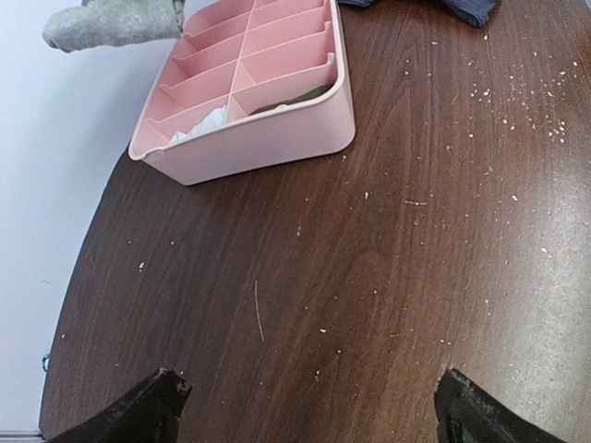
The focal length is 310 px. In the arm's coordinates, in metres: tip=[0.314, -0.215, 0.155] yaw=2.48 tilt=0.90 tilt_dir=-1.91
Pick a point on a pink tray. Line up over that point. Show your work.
Pink tray: pixel (247, 55)
Spot straight below the gripper: (375, 372)
Offset right in the picture: about -0.097 m
Offset up in the picture: about 0.311 m
Picture right, in the arm's axes = (cos(yaw), sin(yaw)) = (cos(2.48), sin(2.48)) = (-0.789, 0.614)
Picture up, in the arm's axes = (-sin(yaw), cos(yaw)) = (-0.614, -0.789)
Move = offset right * picture right + offset up * picture up = -0.097 * (-0.789, 0.614) + 0.311 * (-0.614, -0.789) = (-0.114, -0.305) m
New position = tip + move = (0.314, -0.215) + (-0.114, -0.305) = (0.200, -0.520) m
Distance to move = sqrt((-0.114)^2 + (-0.305)^2) = 0.326 m
Lined up already (within 0.02 m)? 0.326 >= 0.02, so no
